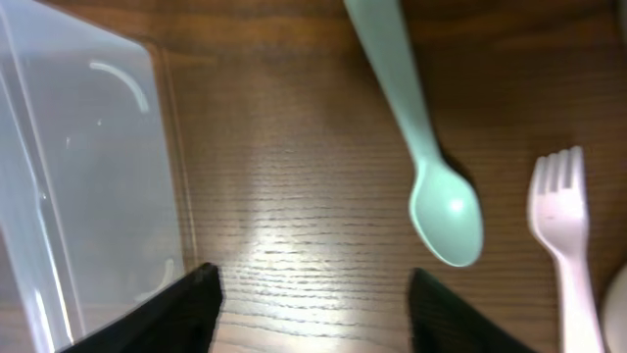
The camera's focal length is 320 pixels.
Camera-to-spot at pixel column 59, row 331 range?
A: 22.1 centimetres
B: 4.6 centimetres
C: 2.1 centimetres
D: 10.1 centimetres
A
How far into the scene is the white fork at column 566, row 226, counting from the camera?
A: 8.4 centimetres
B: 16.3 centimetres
B
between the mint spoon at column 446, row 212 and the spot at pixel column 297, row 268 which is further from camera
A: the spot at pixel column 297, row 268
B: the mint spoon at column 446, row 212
A
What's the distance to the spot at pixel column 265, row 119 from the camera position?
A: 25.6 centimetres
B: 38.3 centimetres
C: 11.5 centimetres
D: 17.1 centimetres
D
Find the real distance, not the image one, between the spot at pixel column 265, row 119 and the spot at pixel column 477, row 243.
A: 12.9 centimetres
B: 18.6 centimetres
A
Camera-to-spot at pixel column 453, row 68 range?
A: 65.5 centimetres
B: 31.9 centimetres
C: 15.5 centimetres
C
